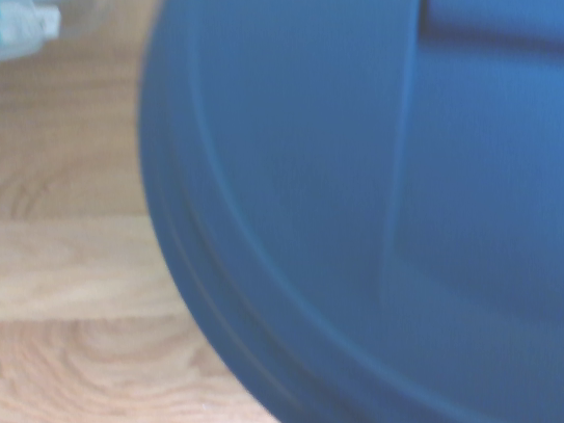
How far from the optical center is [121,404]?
0.28 meters

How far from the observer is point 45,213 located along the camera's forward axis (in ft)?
1.03

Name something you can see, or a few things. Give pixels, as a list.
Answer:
- blue lid (376, 215)

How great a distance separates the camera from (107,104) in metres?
0.34

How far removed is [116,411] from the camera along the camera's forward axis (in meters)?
0.28

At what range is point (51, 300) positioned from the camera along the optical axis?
0.30m

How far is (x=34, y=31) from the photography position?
30.7 centimetres

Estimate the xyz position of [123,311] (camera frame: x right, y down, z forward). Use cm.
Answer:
(-7.6, 4.8, 29.9)

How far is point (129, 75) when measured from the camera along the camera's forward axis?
0.34 metres

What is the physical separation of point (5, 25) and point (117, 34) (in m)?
0.07

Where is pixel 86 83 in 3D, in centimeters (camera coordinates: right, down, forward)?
(-10.4, -6.8, 33.8)

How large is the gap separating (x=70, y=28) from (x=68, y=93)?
40mm

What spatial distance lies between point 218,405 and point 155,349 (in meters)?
0.04

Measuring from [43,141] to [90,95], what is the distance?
0.04 metres

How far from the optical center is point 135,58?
0.34m
